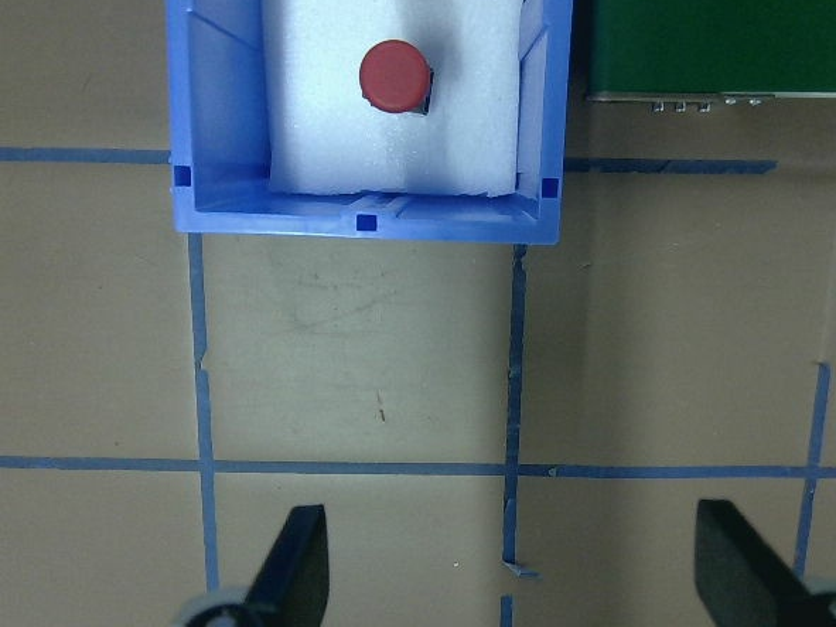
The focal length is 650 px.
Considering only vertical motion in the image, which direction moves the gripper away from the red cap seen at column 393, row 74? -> Down.
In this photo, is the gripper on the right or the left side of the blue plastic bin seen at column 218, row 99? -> Right.
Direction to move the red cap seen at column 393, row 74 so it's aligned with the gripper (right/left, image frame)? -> Right.
